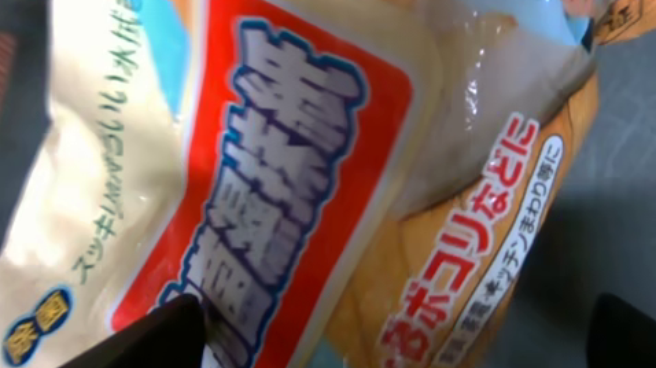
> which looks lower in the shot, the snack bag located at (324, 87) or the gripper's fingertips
The gripper's fingertips are lower in the shot.
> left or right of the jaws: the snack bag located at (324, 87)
With respect to the fingers, the snack bag located at (324, 87) is located on the left.
